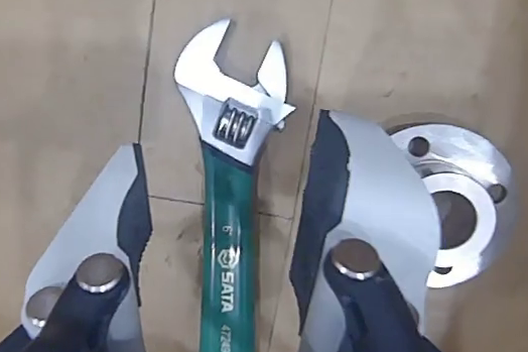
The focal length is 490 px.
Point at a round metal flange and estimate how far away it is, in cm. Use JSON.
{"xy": [468, 179], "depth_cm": 14.1}
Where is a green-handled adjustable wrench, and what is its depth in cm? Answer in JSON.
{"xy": [235, 116], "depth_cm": 16.5}
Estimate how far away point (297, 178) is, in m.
0.172
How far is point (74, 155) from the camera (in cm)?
18.3
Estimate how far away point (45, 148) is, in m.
0.184
